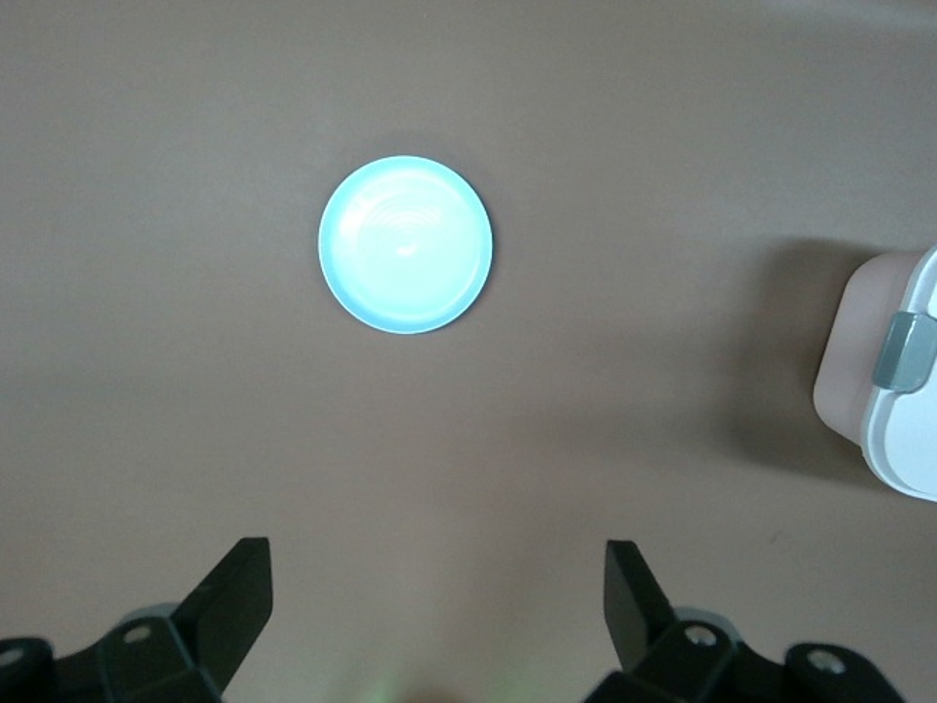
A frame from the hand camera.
Q: From this photo, how wide is the light-blue plate @ column 406, row 246? Roughly is fine. Say it as you would aloud.
A: seven inches
Q: Out of the light-blue plate @ column 406, row 246 and the box @ column 896, row 384, which is closer in?
A: the box
